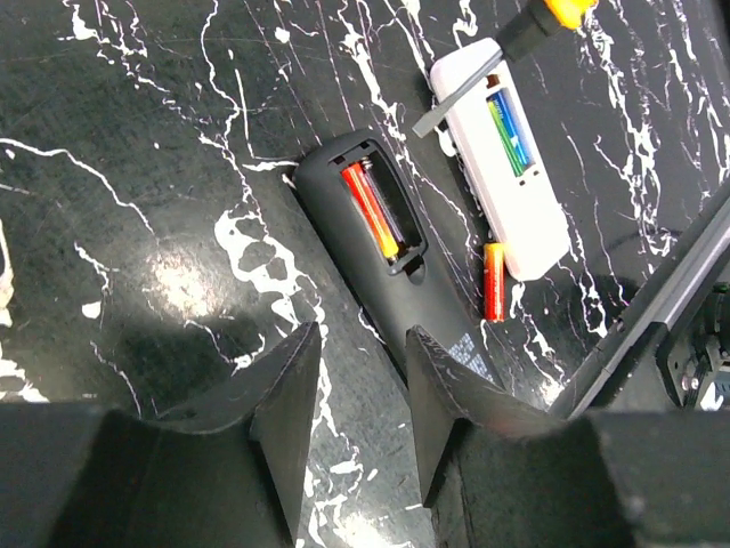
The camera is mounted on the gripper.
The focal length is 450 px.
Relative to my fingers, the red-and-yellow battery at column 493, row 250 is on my right.
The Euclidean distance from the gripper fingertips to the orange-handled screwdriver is 11.5 cm.
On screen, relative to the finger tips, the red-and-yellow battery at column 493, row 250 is higher.
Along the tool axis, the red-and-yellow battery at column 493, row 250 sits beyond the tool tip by 9.0 cm.
